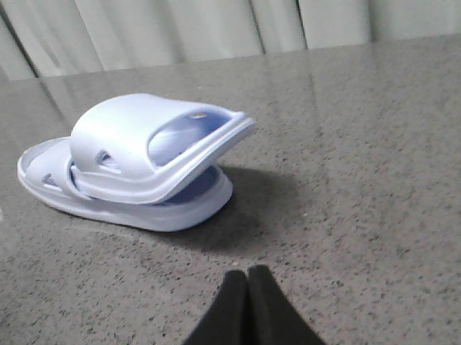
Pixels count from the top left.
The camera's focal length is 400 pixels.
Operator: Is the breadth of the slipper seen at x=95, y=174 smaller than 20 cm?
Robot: yes
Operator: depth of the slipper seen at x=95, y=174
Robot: 29.3 cm
